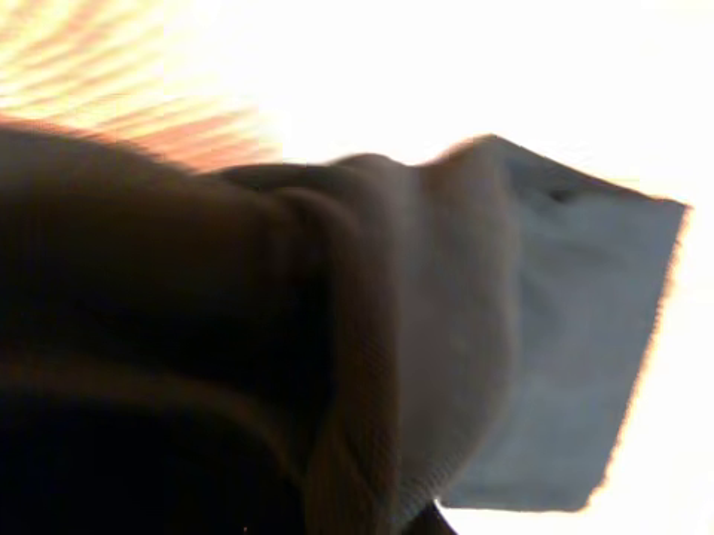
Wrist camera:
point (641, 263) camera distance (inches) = 10.7
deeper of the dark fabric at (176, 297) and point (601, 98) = point (601, 98)
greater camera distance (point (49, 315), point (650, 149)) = point (650, 149)
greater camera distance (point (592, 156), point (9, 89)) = point (592, 156)
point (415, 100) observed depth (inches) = 9.9
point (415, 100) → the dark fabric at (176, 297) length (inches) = 6.2
